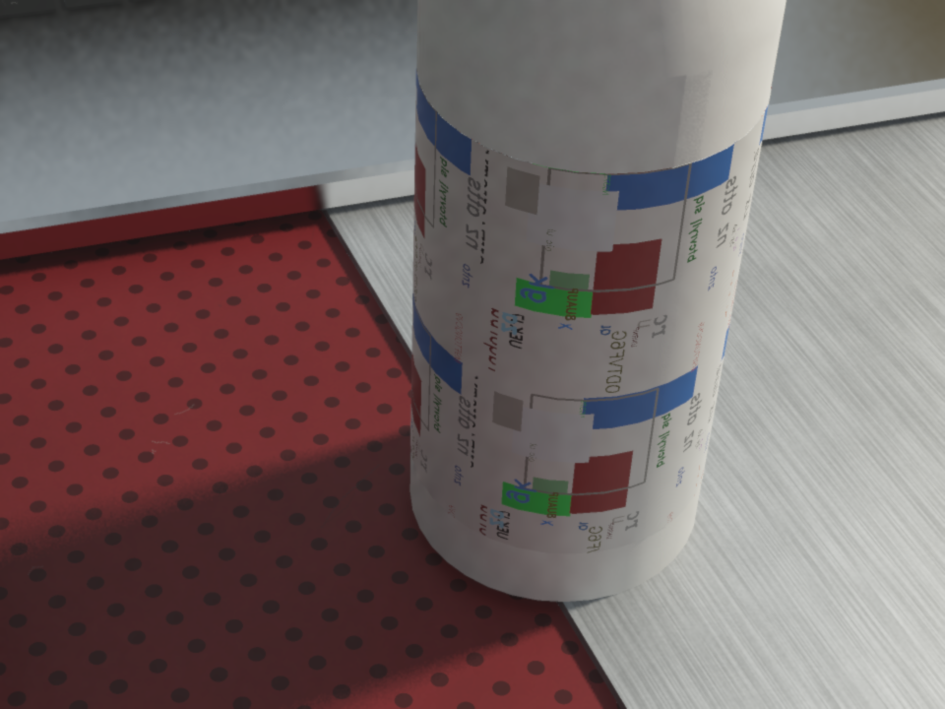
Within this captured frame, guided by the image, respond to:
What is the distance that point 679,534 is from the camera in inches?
14.57

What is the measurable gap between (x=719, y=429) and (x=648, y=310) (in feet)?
0.319

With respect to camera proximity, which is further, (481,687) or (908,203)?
(908,203)

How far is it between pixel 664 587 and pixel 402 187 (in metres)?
0.143

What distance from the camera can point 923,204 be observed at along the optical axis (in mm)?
471

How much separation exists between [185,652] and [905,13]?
0.974 feet

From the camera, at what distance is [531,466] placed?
1.113 ft

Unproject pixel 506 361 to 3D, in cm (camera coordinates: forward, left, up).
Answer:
(32.4, -0.6, -0.1)

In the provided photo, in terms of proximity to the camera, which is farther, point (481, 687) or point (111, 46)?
point (111, 46)

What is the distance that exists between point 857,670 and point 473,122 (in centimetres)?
14.2

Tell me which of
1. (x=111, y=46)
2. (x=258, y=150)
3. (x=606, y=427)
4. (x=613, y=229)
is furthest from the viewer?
(x=111, y=46)

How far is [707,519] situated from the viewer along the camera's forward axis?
384mm

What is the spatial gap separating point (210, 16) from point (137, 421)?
6.01 inches

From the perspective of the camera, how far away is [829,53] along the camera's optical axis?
50.3 cm

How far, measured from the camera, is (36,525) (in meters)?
0.379

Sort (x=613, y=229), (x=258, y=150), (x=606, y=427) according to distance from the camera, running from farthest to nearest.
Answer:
(x=258, y=150)
(x=606, y=427)
(x=613, y=229)

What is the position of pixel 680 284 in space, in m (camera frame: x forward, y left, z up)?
(0.313, -0.037, 0.013)

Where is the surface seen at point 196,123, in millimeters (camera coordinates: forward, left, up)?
(467, 73, 61)

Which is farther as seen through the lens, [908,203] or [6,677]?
[908,203]

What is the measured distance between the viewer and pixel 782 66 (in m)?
0.497

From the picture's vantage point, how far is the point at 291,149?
1.508 feet

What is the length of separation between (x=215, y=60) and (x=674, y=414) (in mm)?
210

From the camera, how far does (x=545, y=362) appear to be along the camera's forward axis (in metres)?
0.321
